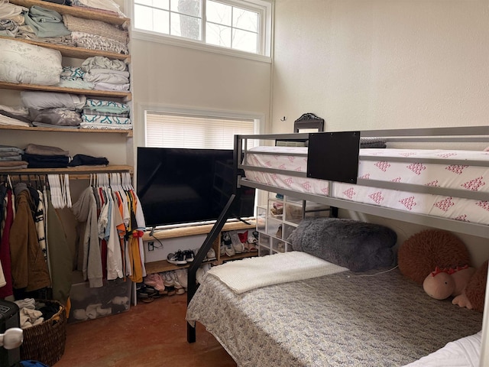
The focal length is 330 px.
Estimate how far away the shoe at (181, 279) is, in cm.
342.4
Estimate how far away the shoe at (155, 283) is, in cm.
327.1
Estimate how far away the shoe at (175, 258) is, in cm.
334.6
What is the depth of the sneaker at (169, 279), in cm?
338.3
